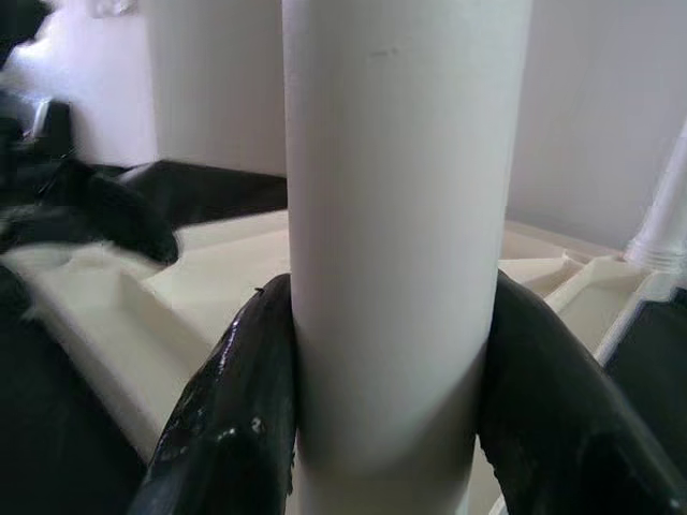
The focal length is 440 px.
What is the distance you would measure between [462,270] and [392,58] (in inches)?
1.22

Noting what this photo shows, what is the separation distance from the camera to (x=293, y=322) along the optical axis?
7.4cm

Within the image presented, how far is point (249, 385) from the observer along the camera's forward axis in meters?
0.061

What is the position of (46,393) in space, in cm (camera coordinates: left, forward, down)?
(17.8, 25.8, 8.4)

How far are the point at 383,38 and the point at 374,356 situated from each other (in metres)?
0.044

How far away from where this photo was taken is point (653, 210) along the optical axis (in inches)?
16.16

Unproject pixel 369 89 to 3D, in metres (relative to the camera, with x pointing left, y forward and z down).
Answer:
(-0.003, 0.057, -0.022)

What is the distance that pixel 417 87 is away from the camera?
5.6 cm

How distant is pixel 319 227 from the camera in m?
0.065

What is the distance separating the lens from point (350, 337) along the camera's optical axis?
0.216 feet

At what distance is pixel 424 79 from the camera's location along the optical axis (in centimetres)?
5.6

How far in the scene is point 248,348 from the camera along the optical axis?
0.066m

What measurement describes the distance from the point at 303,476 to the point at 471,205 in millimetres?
59

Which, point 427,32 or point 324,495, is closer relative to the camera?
point 427,32

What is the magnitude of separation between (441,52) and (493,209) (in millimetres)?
24

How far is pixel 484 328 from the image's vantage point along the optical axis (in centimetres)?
6.9

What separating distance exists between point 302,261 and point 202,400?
2.5 cm

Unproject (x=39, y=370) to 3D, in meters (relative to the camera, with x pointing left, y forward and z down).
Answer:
(0.193, 0.272, 0.075)

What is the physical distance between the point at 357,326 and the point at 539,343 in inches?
1.07
